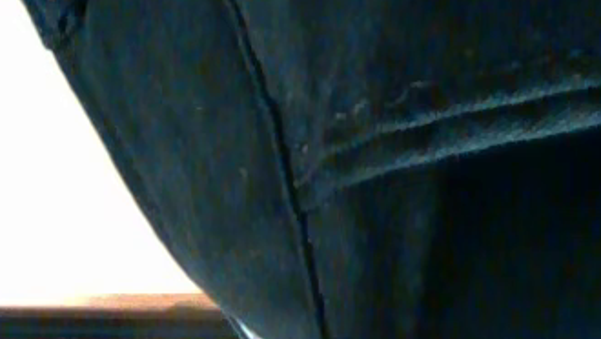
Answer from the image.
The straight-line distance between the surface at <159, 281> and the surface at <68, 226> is 6 centimetres.
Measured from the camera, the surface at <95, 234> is 31 centimetres away.
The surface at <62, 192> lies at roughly 29 centimetres from the camera.
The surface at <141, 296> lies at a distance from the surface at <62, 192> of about 8 centimetres.
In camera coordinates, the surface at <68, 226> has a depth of 30 centimetres.
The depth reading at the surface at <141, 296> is 34 centimetres.
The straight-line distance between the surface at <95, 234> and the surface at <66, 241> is 2 centimetres.
